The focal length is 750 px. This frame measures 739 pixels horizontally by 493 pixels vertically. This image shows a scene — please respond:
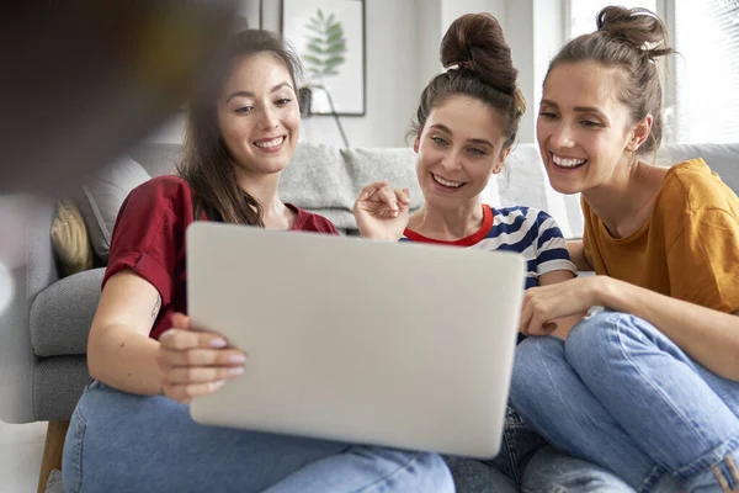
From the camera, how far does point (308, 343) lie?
0.79 metres

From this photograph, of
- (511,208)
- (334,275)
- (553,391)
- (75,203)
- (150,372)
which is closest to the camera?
(75,203)

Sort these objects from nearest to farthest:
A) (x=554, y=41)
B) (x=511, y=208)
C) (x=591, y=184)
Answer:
1. (x=591, y=184)
2. (x=511, y=208)
3. (x=554, y=41)

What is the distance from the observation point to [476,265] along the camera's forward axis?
0.75 meters

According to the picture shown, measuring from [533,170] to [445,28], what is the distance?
215 centimetres

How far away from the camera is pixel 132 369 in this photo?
3.18 ft

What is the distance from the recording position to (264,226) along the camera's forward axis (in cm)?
135

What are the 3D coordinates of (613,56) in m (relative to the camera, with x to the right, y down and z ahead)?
(0.47, -0.37, 1.45)

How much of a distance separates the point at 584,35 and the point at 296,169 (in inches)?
46.9

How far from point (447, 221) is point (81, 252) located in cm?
102

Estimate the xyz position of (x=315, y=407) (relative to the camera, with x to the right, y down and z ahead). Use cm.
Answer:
(-6, 18, 83)

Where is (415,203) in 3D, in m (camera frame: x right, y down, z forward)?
(0.15, -0.14, 2.52)

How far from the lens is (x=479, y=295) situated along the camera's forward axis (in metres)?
0.75

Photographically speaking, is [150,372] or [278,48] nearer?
[150,372]

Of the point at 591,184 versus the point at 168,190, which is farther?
the point at 591,184

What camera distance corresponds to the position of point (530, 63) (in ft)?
14.4

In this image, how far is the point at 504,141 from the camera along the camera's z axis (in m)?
1.68

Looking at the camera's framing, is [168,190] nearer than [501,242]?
Yes

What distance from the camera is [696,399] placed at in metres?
1.07

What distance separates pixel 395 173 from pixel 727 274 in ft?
4.88

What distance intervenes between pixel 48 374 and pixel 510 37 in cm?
350

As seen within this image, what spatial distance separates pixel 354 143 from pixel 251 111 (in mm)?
3515

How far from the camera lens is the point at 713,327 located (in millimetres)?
1158
